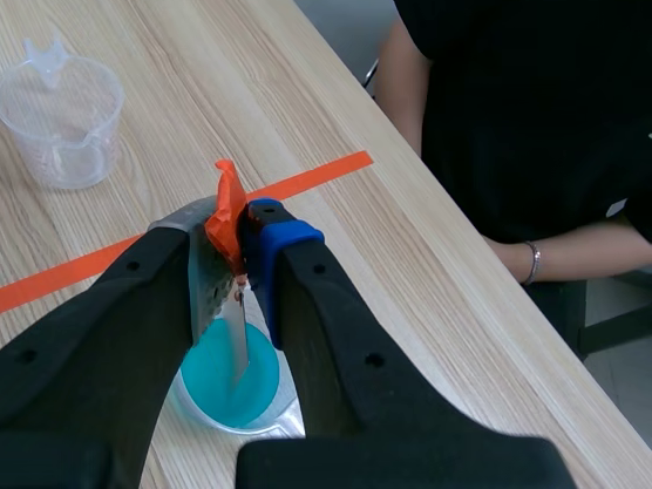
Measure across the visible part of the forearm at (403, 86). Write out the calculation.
Real size ≈ 7.9 cm
Endpoints: (375, 83), (426, 89)
Size in the image = √((426 - 375)² + (89 - 83)²) = 51 px
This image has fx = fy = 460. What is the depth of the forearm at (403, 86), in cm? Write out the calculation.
Depth = focal length · real size / size in the image = 460 · 7.9 / 51 = 71.3 cm
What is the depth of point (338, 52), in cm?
102.1
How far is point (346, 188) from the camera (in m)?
0.503
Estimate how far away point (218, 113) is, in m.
0.505
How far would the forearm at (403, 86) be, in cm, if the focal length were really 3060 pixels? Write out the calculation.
Depth = focal length · real size / size in the image = 3060 · 7.9 / 51 = 474.0 cm
